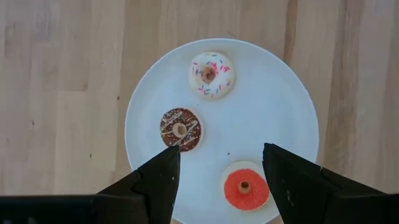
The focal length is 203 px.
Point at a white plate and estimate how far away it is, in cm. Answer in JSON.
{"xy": [293, 112], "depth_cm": 20.5}
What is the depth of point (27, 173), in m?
0.29
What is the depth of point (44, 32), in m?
0.27
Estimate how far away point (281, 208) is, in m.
0.09
